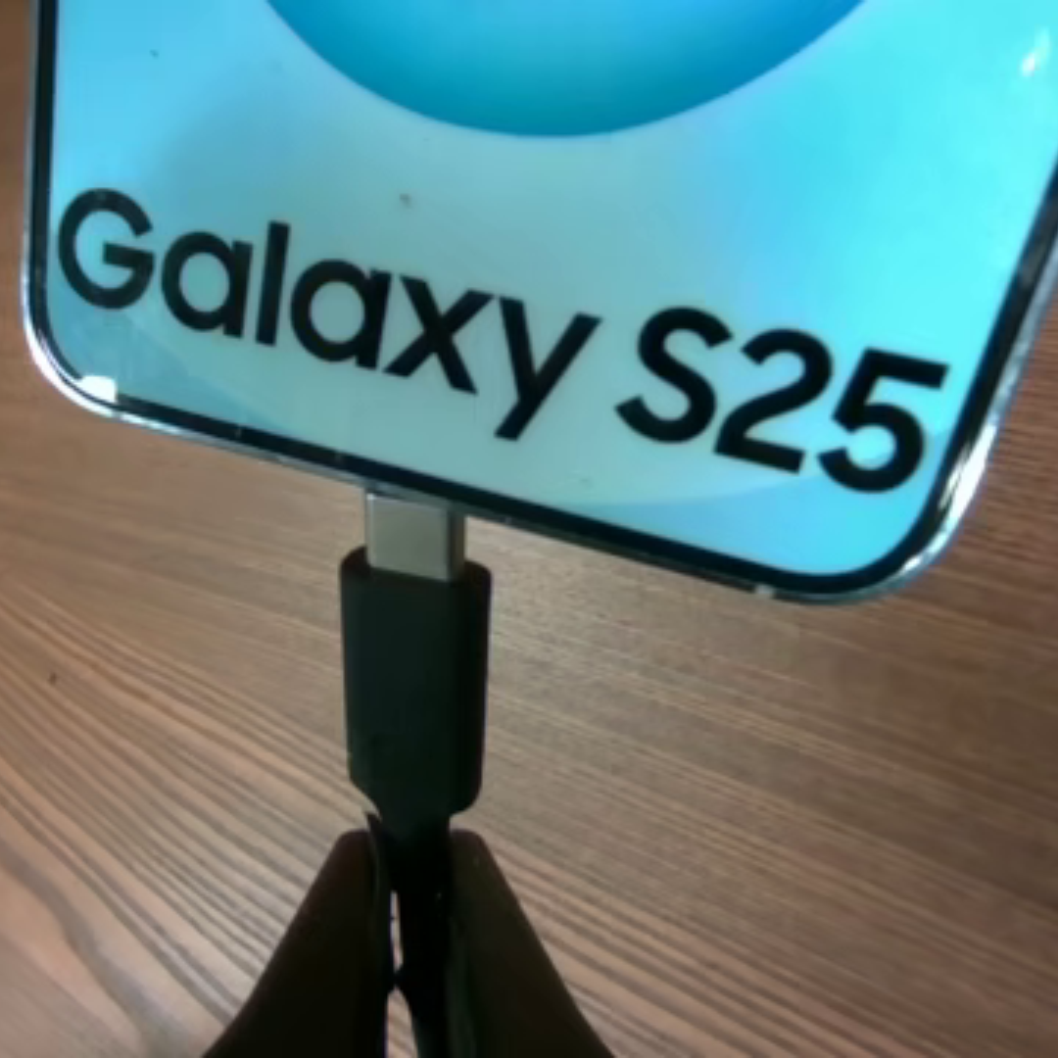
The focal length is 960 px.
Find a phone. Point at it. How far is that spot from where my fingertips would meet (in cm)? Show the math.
Where the fingertips would meet: at (411, 876), depth: about 9.5 cm
Phone: at (583, 265), depth: about 6.2 cm
Forward = object depth - fingertip depth = 6.2 - 9.5 = -3.3 cm
Right of the fingertips: about 1.1 cm
Down from the fingertips: about -5.2 cm
Straight-line distance = sqrt(forward^2 + right^2 + down^2) = sqrt((-3.3)^2 + 1.1^2 + (-5.2)^2) = 6.3 cm
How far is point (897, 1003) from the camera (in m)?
0.24
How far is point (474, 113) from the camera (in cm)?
6.2
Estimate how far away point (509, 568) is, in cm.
33.5
